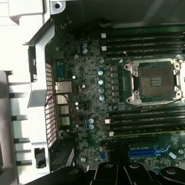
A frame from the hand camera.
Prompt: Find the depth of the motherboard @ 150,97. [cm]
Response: 34.8 cm

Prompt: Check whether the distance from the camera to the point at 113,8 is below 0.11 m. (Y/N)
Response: N

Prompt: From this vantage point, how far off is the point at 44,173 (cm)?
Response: 20.7 cm

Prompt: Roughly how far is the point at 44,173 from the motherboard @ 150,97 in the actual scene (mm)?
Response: 211 mm

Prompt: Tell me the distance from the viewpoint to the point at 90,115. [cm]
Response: 35.4 cm

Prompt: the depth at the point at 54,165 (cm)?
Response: 24.7 cm

